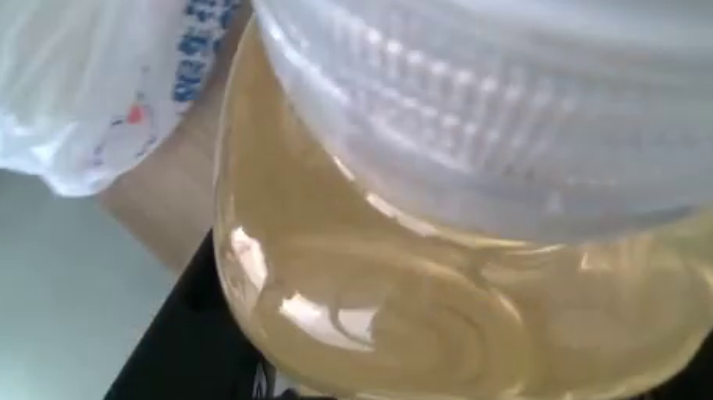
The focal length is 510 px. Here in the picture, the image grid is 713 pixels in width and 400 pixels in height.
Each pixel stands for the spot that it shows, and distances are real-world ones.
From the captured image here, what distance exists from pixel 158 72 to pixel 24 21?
0.475 ft

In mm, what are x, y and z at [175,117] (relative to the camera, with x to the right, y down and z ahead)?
(-143, -66, 408)

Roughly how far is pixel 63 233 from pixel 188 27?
1238 mm

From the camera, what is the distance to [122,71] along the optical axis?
351 millimetres

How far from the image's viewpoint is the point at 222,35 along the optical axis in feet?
1.375

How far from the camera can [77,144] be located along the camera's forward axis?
13.52 inches

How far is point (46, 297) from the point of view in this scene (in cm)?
135.0

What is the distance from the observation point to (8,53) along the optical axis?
418 millimetres

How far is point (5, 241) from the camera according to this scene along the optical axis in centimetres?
147.9

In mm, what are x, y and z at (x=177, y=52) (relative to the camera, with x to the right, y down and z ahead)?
(-134, -112, 384)

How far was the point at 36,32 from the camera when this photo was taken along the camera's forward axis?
1.402ft

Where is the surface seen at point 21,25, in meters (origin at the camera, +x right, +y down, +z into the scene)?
(-0.274, -0.143, 0.419)

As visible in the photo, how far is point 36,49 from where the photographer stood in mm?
429

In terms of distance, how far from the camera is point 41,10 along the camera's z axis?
0.426 metres
